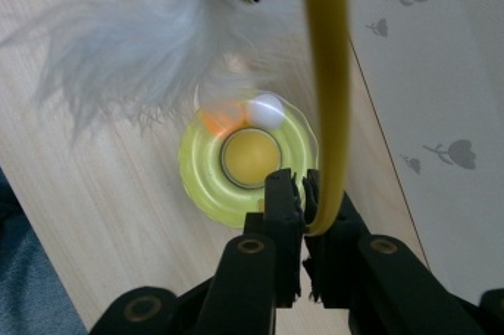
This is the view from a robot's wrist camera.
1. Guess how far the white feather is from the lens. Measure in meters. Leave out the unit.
0.224
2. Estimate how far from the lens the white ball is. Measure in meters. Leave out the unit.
0.186
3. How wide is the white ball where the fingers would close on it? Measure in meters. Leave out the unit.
0.021
